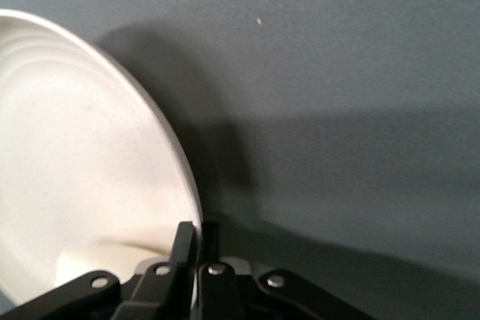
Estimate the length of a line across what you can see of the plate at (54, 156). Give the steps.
Physical size ≈ 13.0 cm
Edge pixels: (2, 9), (85, 246)
Size in the image = √((85 − 2)² + (246 − 9)²) = 251 px
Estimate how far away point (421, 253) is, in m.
0.123
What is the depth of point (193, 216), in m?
0.147
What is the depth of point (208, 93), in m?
0.165
